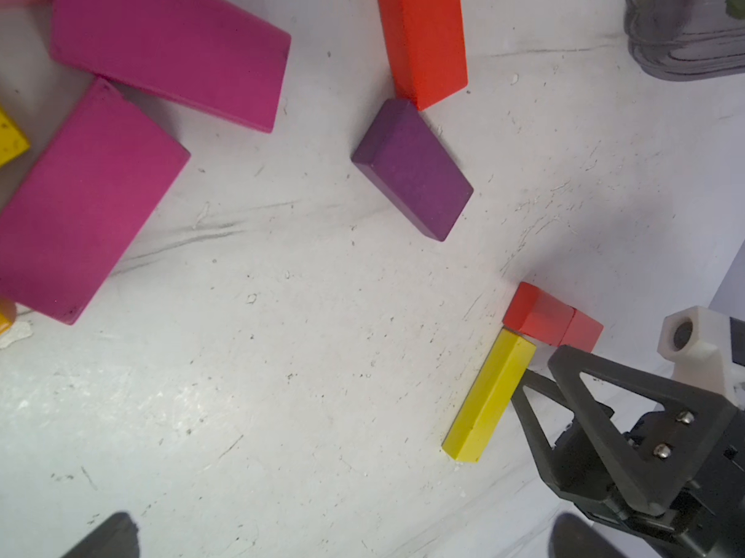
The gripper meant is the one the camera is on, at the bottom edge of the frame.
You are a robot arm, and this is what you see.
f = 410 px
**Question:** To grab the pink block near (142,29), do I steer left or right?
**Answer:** left

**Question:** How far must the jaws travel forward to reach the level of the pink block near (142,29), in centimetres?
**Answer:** 6.3

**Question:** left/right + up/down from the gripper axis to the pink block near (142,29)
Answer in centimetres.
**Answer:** left: 5.3, then up: 9.9

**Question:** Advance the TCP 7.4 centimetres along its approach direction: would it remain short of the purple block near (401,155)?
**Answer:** Yes.

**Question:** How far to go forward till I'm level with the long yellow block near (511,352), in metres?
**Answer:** 0.166

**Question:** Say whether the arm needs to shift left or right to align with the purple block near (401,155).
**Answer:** right

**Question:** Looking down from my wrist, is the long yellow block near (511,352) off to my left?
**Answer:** No.

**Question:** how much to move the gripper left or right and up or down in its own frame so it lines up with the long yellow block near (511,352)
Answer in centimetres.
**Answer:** right: 10.7, then down: 6.2

